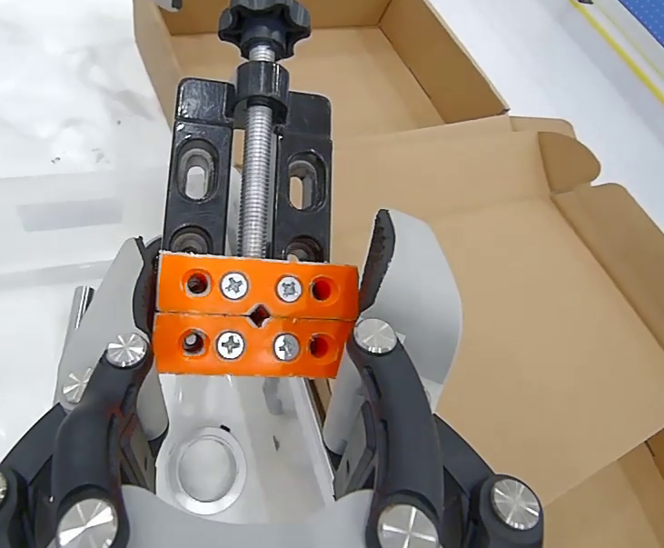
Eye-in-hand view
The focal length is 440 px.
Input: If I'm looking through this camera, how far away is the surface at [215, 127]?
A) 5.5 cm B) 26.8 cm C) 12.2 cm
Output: C) 12.2 cm
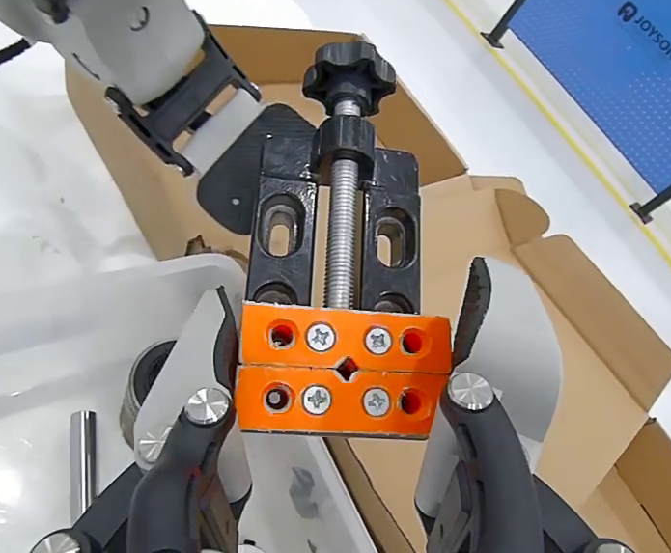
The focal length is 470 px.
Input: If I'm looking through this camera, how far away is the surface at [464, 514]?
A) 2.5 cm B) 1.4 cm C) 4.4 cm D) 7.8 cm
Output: D) 7.8 cm
